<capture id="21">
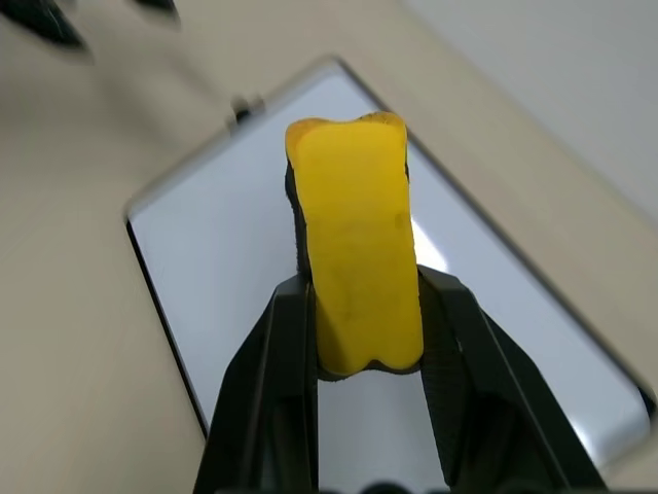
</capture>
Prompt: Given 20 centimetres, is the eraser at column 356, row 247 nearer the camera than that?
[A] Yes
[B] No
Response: A

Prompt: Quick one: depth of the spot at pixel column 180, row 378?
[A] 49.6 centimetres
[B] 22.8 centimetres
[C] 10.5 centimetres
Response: B

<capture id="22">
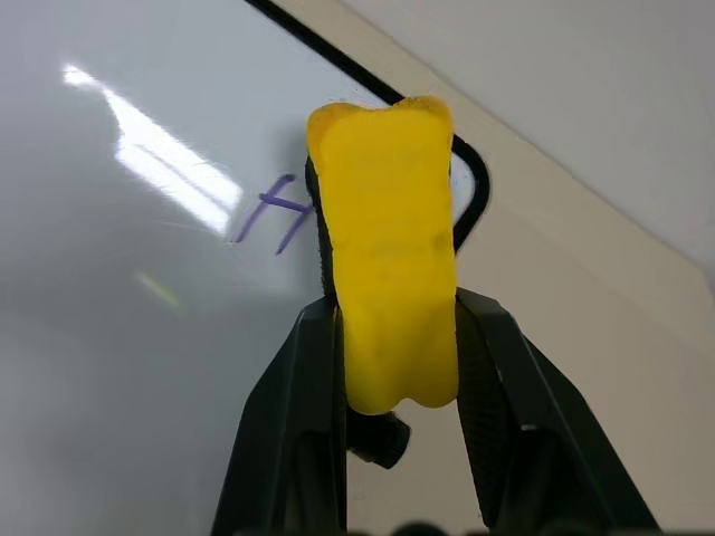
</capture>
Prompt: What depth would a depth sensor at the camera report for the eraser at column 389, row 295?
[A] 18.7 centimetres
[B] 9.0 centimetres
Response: B

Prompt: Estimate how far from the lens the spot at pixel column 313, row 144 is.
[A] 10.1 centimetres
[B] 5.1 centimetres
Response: A

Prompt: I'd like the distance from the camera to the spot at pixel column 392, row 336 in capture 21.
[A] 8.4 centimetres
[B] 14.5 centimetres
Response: A

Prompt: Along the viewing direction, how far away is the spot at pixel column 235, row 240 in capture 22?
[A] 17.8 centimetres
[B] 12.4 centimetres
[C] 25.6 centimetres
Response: B

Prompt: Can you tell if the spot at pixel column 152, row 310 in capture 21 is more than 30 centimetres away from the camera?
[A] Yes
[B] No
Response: B

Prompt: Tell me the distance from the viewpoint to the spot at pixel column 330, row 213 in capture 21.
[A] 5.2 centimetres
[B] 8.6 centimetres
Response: B

